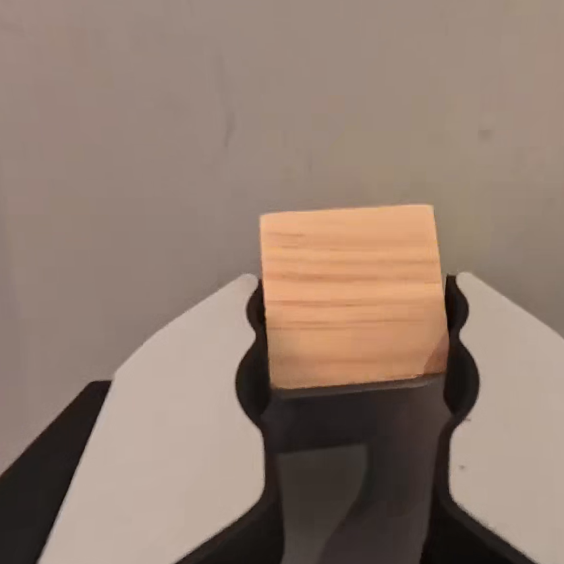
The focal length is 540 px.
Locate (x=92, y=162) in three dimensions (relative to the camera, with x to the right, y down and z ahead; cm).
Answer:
(-5.2, -3.3, 16.7)

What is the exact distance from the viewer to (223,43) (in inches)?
6.87

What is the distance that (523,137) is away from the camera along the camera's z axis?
6.42 inches

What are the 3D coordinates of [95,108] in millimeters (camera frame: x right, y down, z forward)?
(-52, -49, 171)

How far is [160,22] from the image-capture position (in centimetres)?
17.7

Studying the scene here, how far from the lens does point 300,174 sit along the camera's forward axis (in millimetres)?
164

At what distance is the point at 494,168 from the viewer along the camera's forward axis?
0.529 feet

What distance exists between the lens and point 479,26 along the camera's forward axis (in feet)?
0.566

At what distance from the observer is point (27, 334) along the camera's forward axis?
157 mm

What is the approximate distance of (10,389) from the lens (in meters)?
0.153

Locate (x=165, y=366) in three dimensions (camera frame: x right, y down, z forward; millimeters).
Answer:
(-19, 15, 98)

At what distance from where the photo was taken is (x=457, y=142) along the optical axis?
164 millimetres
